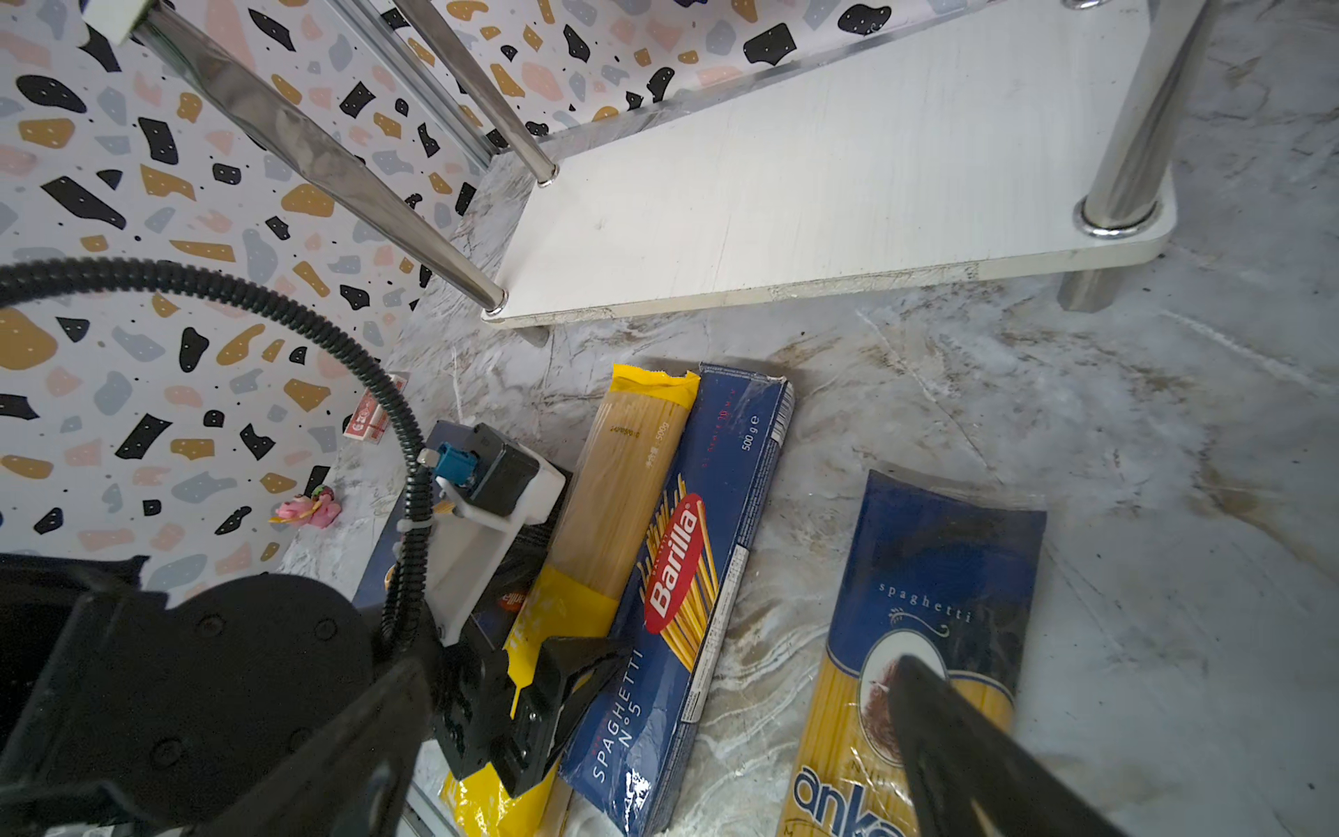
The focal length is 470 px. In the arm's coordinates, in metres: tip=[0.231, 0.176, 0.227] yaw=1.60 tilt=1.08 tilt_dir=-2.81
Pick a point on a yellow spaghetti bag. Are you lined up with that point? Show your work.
Yellow spaghetti bag: pixel (941, 565)
Where the gripper would land if lowered straight down: (843, 706)
Offset right in the image ≈ 0.059 m
Offset up in the image ≈ 0.057 m
Image right, in the arm's axes = (cos(yaw), sin(yaw)) = (cos(1.60), sin(1.60)) = (-0.029, 1.000)
Image up, in the arm's axes = (-sin(yaw), cos(yaw)) = (-1.000, -0.029)
Move = offset right · image right + offset up · image up = 0.059 · (-0.029, 1.000) + 0.057 · (-1.000, -0.029) = (-0.059, 0.057) m
Target = tip + move = (0.231, 0.176) + (-0.059, 0.057) = (0.172, 0.233) m
Distance to move = √((-0.059)² + 0.057²) = 0.082 m
Lined up (within 0.02 m)? 0.082 ≥ 0.02, so no
